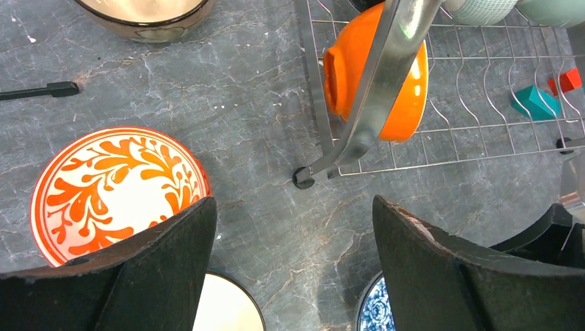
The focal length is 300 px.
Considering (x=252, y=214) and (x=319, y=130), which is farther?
(x=319, y=130)

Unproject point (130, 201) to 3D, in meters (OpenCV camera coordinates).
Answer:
(-0.142, 0.030, 0.253)

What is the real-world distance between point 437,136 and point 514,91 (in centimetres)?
15.0

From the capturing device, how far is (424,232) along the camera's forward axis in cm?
9.6

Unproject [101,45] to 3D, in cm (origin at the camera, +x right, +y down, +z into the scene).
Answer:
(-19.4, -12.0, 29.2)

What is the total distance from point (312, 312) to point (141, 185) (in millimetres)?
203

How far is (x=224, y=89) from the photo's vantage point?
1.030 ft

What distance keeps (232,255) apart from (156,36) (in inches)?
8.33

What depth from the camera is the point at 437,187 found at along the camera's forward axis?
0.354m

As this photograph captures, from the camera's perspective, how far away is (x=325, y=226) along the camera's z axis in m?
0.315

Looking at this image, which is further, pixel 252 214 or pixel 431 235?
pixel 252 214

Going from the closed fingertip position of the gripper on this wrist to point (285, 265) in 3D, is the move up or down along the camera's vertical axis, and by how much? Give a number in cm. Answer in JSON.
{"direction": "down", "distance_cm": 8.0}

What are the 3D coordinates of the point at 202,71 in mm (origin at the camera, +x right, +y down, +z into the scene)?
(-99, -100, 312)

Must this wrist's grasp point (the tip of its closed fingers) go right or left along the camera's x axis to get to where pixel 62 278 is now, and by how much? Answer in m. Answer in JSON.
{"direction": "left", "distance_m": 0.039}

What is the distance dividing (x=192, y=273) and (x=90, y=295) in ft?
0.188

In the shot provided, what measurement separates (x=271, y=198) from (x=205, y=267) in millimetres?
179

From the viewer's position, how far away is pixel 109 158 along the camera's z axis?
0.781ft

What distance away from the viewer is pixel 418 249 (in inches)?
3.63

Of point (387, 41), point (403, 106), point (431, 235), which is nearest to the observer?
point (431, 235)

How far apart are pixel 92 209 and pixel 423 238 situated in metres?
0.252

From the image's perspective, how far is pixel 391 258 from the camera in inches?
4.64

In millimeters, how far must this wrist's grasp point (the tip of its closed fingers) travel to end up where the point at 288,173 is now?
167

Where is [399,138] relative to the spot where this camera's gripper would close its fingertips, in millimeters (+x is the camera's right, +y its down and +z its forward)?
(86, -41, 95)

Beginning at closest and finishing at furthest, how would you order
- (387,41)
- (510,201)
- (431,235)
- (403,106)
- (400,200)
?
(431,235)
(387,41)
(403,106)
(400,200)
(510,201)

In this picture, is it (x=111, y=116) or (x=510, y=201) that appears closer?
(x=111, y=116)

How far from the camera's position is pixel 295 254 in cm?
30.3

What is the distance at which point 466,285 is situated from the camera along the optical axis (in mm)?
67
